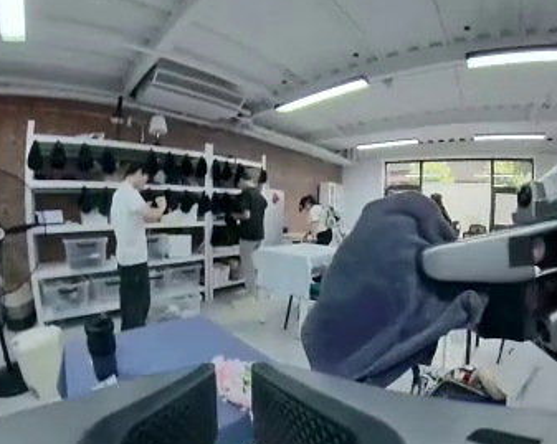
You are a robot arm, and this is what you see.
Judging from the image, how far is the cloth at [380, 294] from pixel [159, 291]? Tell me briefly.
The distance is about 2.92 m.

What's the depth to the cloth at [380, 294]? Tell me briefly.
Looks like 0.17 m.

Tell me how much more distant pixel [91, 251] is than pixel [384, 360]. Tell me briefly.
Pixel [91, 251] sits 1.82 m further back.

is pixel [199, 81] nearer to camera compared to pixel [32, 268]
No.

